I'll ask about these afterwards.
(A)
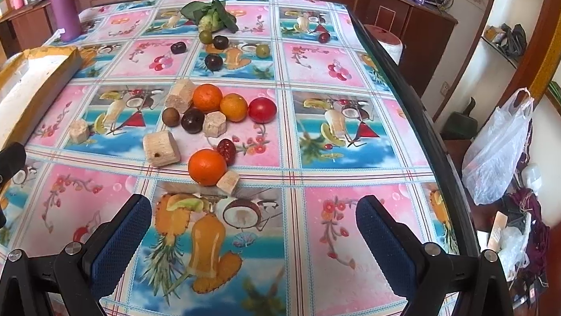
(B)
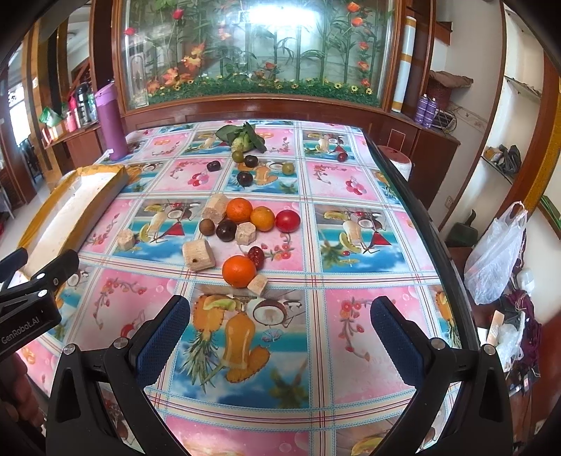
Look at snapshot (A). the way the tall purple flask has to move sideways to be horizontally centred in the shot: right.
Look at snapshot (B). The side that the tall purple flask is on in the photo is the left.
